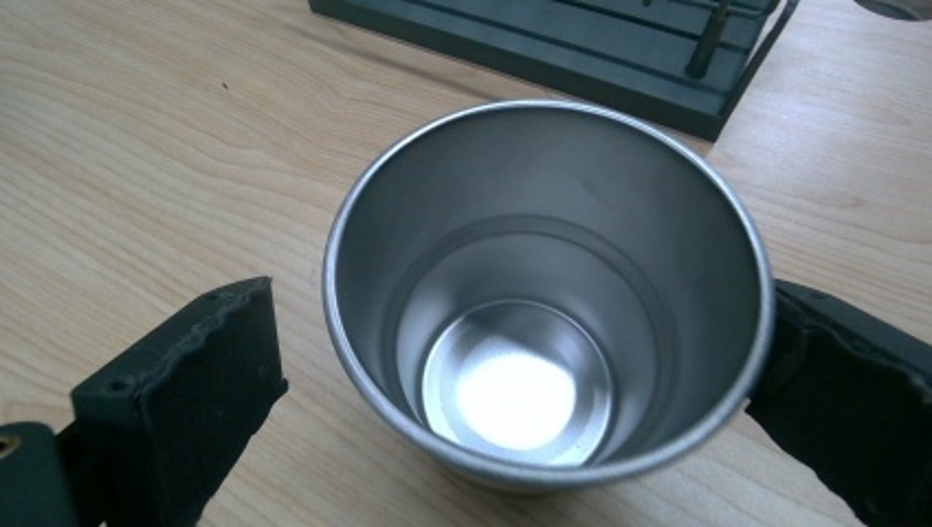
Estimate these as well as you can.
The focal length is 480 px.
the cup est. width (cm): 6.9
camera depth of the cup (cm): 14.8
